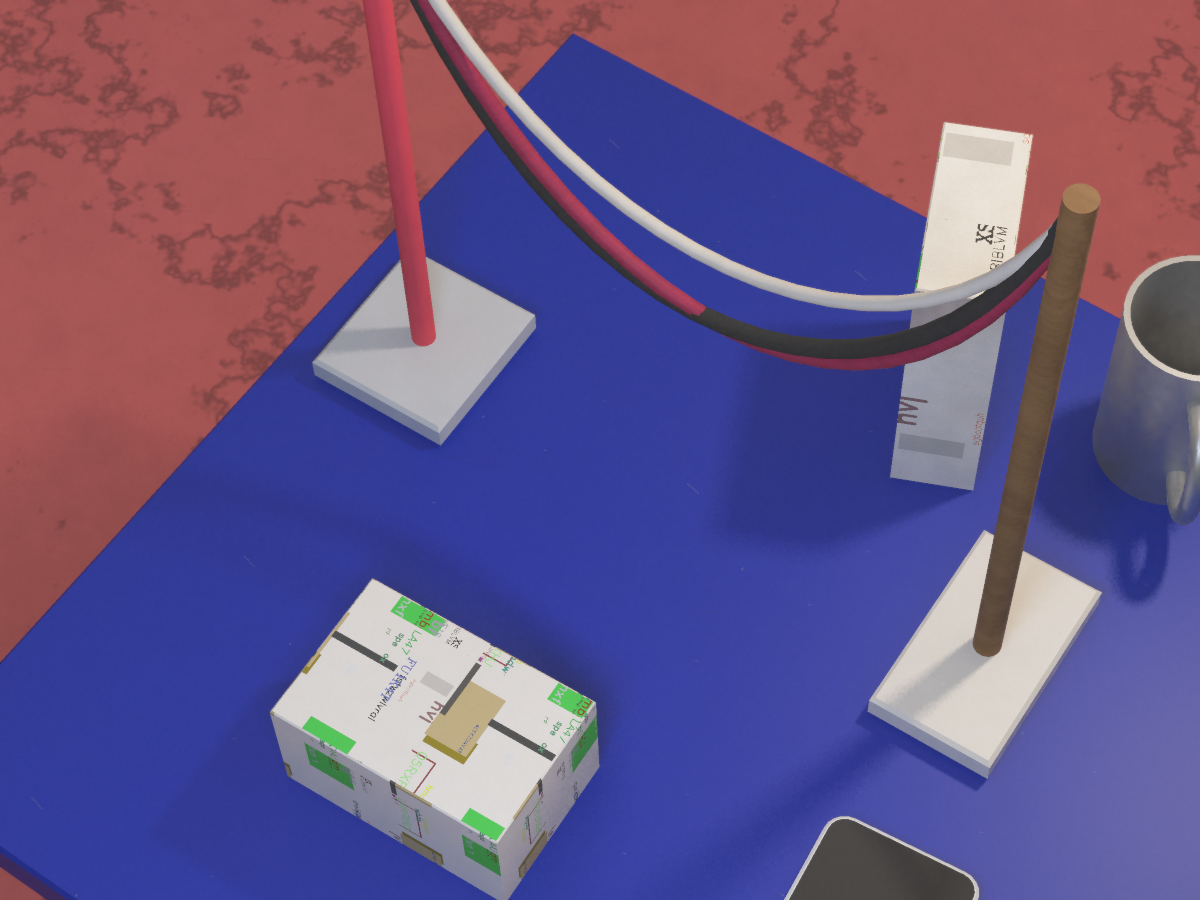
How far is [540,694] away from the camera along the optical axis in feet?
3.779

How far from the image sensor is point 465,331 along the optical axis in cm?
131.5

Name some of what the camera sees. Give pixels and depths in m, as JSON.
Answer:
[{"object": "box", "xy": [438, 739], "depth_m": 1.142}]

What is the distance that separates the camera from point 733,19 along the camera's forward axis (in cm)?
222.8

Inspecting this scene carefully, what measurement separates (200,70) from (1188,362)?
1145 millimetres

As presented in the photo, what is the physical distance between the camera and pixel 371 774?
113.8cm

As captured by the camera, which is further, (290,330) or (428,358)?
(290,330)

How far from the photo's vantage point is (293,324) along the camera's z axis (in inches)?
81.66

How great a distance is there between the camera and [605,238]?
1.141 metres

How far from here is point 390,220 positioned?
2.125 meters

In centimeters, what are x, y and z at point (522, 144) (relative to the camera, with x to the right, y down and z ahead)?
(-3.2, -12.8, 112.3)

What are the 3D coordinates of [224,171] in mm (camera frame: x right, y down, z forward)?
(-302, -224, 2155)

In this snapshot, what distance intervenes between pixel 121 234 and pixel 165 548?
0.897 m

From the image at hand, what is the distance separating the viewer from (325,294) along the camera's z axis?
6.852 feet

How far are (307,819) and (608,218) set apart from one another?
0.358m

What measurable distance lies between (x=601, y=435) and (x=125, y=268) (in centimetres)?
90.0

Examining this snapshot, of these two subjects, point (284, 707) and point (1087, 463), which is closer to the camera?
point (284, 707)

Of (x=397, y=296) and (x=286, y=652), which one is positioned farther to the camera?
(x=397, y=296)
